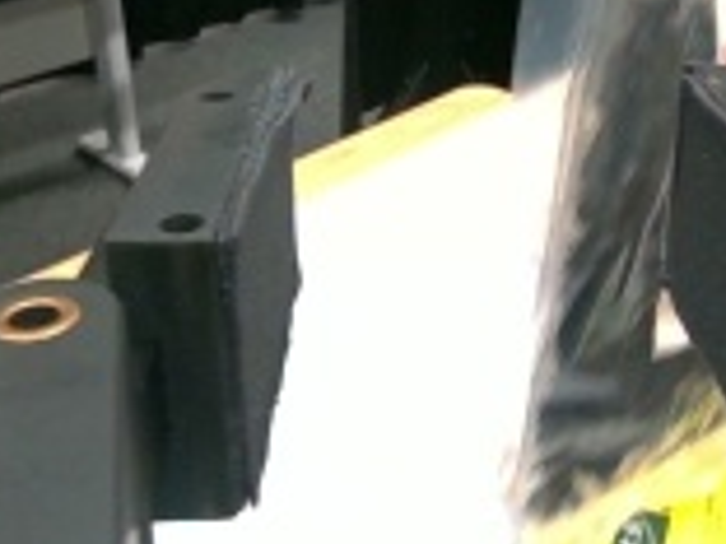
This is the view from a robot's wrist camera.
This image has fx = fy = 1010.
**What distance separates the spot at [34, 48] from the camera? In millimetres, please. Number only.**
1921

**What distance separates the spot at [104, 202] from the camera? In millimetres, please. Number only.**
2007

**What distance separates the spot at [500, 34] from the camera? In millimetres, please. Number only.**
1684

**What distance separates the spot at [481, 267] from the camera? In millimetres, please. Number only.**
571

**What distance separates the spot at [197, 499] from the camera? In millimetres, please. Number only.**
88

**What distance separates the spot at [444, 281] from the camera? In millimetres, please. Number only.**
560

